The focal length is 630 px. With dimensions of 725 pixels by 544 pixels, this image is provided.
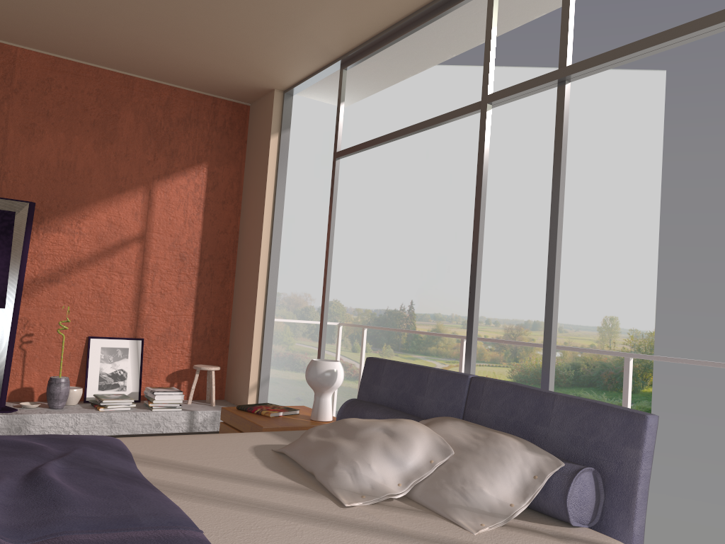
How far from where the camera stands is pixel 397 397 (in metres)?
3.09

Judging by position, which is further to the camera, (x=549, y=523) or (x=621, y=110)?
(x=621, y=110)

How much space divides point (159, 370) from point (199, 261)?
106cm

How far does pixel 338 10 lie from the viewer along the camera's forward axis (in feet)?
13.6

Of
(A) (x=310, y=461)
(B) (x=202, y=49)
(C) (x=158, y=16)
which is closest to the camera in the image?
(A) (x=310, y=461)

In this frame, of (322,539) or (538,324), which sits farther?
(538,324)

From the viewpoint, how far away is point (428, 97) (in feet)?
74.7

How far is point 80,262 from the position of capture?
5344mm

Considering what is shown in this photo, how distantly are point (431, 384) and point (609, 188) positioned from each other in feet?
68.3

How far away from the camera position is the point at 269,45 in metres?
4.76

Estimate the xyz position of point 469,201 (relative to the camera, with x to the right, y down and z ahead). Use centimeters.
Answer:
(381, -250, 2230)

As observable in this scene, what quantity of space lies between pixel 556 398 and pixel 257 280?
3.71 m

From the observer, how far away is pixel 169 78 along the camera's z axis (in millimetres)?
5631

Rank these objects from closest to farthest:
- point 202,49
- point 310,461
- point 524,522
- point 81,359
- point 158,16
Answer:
point 524,522, point 310,461, point 158,16, point 202,49, point 81,359

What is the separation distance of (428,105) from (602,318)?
31.7 ft

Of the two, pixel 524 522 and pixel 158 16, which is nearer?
pixel 524 522

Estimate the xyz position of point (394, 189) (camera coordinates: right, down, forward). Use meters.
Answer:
(1.14, -2.98, 22.67)

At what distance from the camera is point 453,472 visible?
2115mm

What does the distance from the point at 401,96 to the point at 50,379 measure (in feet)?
64.9

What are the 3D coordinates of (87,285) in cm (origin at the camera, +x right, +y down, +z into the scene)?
(-235, 11, 537)

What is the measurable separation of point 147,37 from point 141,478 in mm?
3728

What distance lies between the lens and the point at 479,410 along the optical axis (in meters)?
2.61

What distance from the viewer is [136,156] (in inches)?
221
